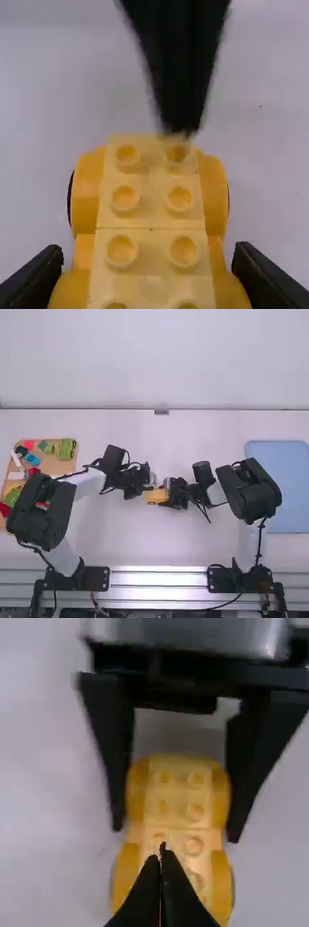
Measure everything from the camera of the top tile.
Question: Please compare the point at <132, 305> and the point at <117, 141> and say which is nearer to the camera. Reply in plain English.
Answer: The point at <132, 305> is closer.

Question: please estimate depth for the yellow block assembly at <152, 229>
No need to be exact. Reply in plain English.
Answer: I'd say 8 cm.

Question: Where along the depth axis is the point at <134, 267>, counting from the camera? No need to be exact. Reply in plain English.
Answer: It's about 7 cm away.

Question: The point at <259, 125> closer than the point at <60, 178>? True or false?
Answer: False

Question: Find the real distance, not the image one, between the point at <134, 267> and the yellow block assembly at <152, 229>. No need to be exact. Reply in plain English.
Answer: Just about 1 cm.

